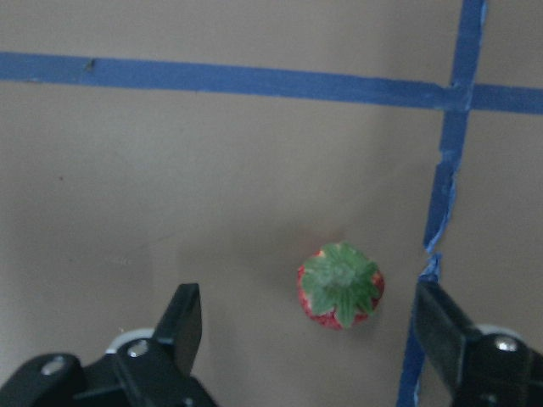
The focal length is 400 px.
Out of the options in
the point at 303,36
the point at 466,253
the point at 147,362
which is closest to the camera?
the point at 147,362

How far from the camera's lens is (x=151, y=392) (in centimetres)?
8.0

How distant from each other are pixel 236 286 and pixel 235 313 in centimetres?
1.2

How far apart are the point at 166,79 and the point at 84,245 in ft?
0.239

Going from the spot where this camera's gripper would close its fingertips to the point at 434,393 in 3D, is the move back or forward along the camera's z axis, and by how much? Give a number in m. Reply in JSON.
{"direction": "forward", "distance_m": 0.023}

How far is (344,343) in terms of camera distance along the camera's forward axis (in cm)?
17.4

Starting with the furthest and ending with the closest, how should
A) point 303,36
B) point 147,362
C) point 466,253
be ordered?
point 466,253 → point 303,36 → point 147,362

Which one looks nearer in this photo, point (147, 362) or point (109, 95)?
point (147, 362)

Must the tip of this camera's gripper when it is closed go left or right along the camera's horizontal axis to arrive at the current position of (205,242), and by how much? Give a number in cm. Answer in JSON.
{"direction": "left", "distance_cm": 4.1}

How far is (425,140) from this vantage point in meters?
0.157

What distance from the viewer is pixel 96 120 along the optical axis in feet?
0.484

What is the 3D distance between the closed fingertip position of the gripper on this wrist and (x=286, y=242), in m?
0.024

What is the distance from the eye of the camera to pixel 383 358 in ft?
0.579

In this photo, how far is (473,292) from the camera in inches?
6.78

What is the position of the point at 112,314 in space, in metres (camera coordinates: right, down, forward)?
(-0.069, 0.046, 0.164)

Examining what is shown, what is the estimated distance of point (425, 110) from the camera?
6.06 inches

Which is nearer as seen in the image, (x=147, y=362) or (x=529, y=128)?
(x=147, y=362)

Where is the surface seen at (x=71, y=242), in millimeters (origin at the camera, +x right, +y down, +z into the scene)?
(-82, 16, 157)

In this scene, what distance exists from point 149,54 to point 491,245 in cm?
15.7

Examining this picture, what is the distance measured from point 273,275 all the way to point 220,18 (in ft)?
0.331

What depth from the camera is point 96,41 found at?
0.142 m

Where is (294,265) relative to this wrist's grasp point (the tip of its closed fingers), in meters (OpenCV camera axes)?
(-0.005, -0.012, 0.005)

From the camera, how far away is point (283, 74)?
148 millimetres

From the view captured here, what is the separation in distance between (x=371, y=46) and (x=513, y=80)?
5.8 cm

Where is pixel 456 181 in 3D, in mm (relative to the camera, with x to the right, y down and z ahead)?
(72, -9, 161)
